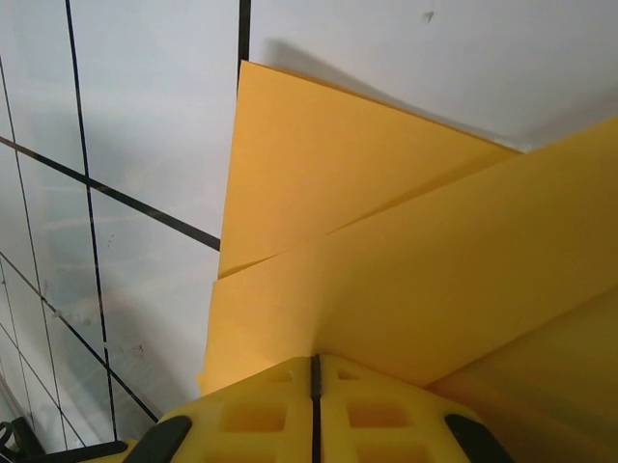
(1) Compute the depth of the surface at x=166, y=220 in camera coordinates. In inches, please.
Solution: 5.0 in
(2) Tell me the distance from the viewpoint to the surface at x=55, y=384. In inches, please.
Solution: 11.3 in
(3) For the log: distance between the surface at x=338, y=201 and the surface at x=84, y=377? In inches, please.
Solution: 9.1 in
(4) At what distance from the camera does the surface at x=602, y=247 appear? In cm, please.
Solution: 5.3 cm
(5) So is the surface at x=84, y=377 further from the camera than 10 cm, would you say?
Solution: yep
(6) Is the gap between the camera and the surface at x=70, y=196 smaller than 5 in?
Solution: nope
